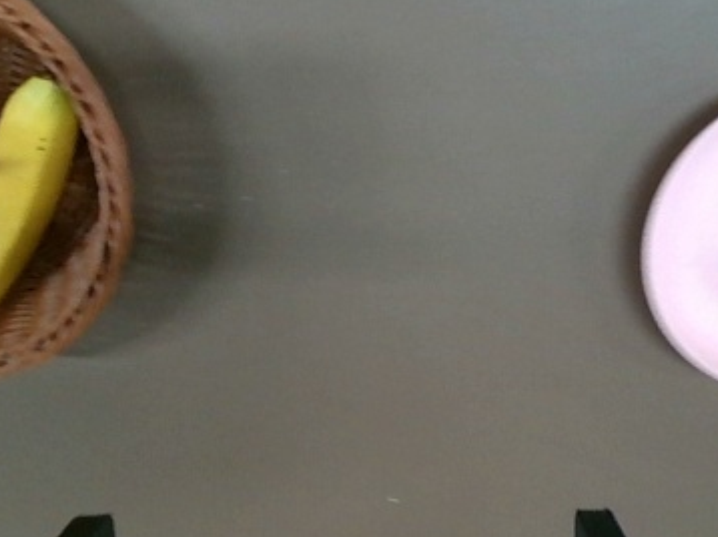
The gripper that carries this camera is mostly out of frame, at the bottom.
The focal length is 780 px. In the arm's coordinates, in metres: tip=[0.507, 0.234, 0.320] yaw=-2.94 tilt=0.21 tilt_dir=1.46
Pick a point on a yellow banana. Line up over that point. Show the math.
Yellow banana: pixel (35, 141)
Spot straight below the gripper: (409, 176)
Error right in the image ≈ -0.191 m
Error up in the image ≈ 0.036 m
Image right, in the arm's axes = (cos(yaw), sin(yaw)) = (cos(-2.94), sin(-2.94)) = (-0.980, -0.200)
Image up, in the arm's axes = (-sin(yaw), cos(yaw)) = (0.200, -0.980)
Move = error right × image right + error up × image up = -0.191 × (-0.980, -0.200) + 0.036 × (0.200, -0.980) = (0.194, 0.003) m
Target = tip + move = (0.507, 0.234) + (0.194, 0.003) = (0.701, 0.237) m
Length of the move = √(0.194² + 0.003²) = 0.194 m
Lined up before moving (within 0.02 m)? 0.194 ≥ 0.02, so no
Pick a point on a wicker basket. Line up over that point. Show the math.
Wicker basket: pixel (79, 279)
Spot straight below the gripper: (409, 176)
Error right in the image ≈ -0.185 m
Error up in the image ≈ -0.047 m
Image right, in the arm's axes = (cos(yaw), sin(yaw)) = (cos(-2.94), sin(-2.94)) = (-0.980, -0.200)
Image up, in the arm's axes = (-sin(yaw), cos(yaw)) = (0.200, -0.980)
Move = error right × image right + error up × image up = -0.185 × (-0.980, -0.200) + (-0.047) × (0.200, -0.980) = (0.172, 0.083) m
Target = tip + move = (0.507, 0.234) + (0.172, 0.083) = (0.679, 0.317) m
Length of the move = √(0.172² + 0.083²) = 0.191 m
Lined up before moving (within 0.02 m)? 0.191 ≥ 0.02, so no
